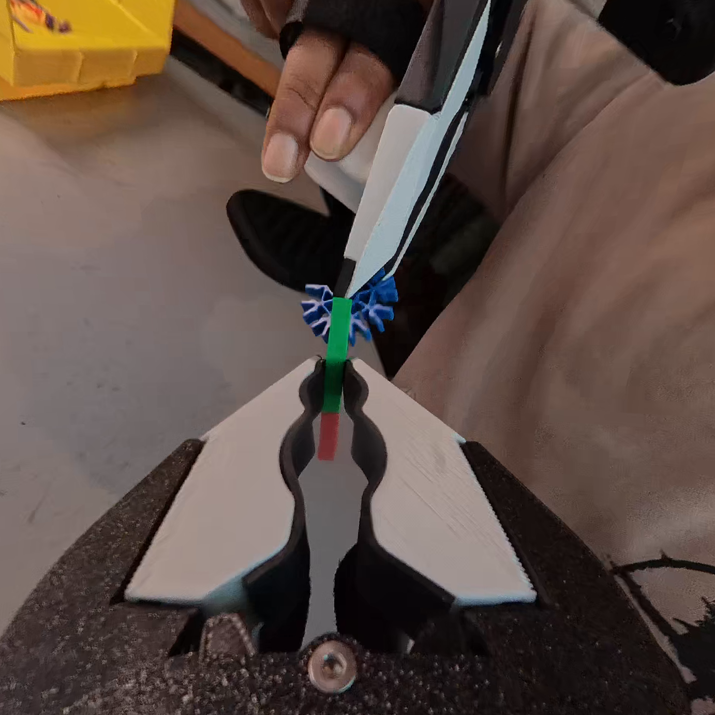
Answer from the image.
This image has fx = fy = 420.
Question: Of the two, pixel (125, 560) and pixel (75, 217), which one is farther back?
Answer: Pixel (75, 217)

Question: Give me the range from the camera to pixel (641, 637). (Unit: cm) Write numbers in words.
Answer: Six centimetres

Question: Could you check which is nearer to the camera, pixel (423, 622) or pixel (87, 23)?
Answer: Pixel (423, 622)

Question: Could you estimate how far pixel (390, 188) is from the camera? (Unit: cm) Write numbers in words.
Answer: Fifteen centimetres

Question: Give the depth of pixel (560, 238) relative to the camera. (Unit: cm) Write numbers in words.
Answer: Thirty-five centimetres

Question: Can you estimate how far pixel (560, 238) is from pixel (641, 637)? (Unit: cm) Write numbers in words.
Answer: Thirty-four centimetres

